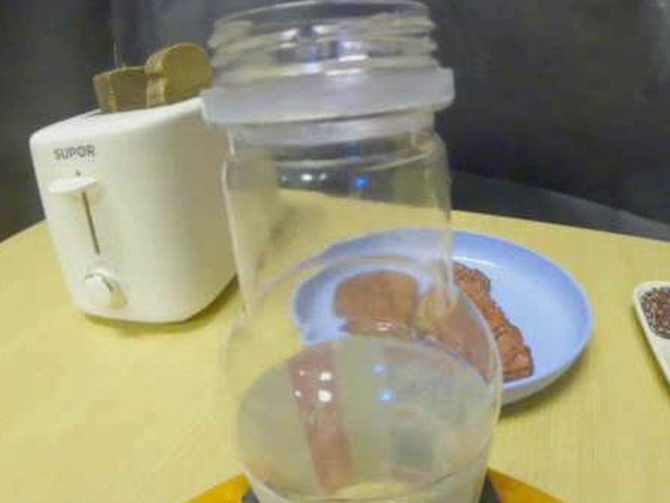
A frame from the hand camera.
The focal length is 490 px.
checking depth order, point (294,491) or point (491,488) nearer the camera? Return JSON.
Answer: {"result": "point (294,491)"}
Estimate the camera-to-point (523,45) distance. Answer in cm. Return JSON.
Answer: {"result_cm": 55.4}
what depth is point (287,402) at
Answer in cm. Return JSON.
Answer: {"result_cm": 8.7}
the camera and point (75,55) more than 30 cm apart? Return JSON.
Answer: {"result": true}
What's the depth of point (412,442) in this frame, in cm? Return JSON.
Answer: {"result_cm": 8.5}
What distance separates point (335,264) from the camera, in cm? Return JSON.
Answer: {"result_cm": 8.3}
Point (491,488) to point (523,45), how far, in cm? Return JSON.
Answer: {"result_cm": 61.5}
